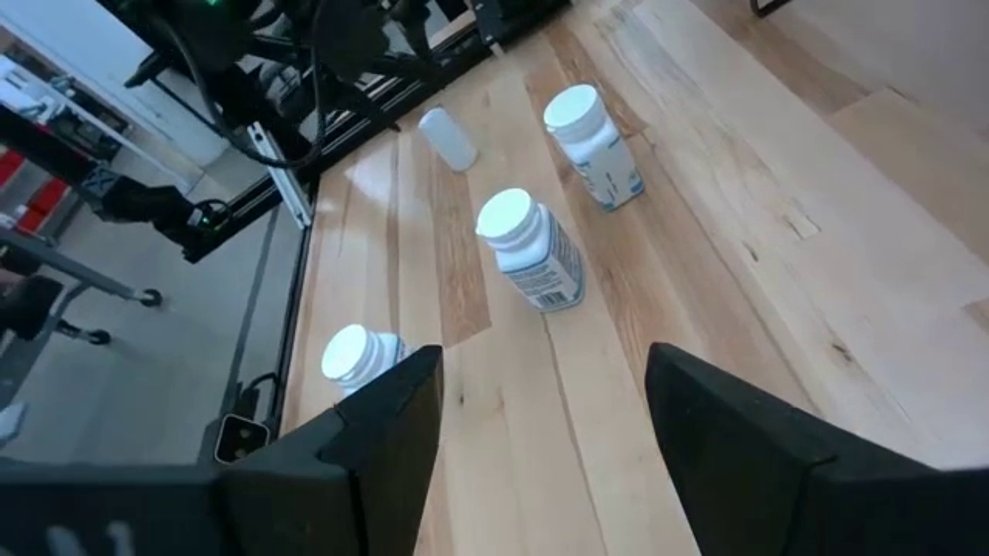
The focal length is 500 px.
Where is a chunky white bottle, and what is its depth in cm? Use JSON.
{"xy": [578, 122], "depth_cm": 33.2}
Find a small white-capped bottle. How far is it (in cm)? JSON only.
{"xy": [362, 352], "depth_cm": 32.3}
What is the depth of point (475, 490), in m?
0.320
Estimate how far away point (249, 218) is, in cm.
77.7
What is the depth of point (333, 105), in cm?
43.5
